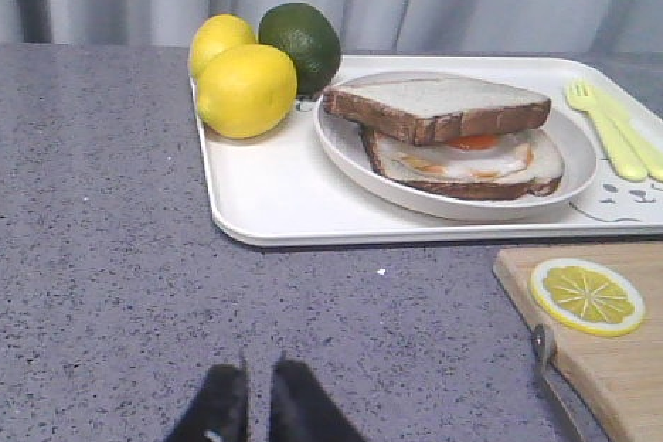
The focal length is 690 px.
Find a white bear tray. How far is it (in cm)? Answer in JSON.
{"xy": [278, 193], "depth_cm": 46.3}
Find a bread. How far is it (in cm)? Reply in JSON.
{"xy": [429, 108], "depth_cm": 44.5}
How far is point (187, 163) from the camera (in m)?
0.490
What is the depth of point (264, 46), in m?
0.510
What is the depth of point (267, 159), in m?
0.499
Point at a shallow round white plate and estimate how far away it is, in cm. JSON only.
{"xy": [581, 167], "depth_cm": 48.5}
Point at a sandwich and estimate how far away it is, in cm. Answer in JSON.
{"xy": [442, 135], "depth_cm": 43.4}
